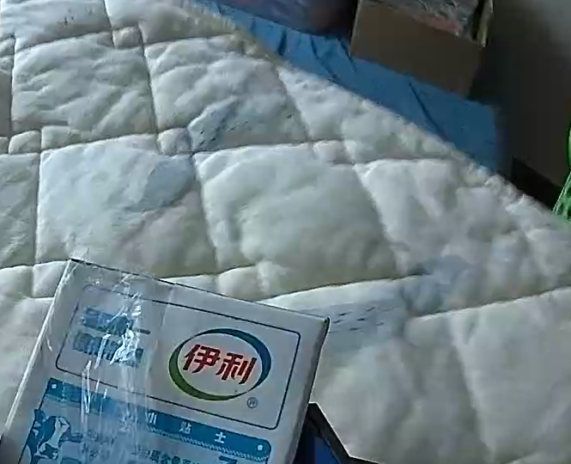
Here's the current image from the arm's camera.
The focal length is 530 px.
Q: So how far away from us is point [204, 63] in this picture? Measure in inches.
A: 10.8 inches
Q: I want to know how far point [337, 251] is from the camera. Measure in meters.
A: 0.214 meters
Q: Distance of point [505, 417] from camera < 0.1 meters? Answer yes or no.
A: No
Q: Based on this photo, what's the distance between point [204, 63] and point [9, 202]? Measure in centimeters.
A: 12.9 centimeters
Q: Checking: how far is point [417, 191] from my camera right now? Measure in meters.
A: 0.240 meters
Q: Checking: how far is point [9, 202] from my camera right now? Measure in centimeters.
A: 20.7 centimeters
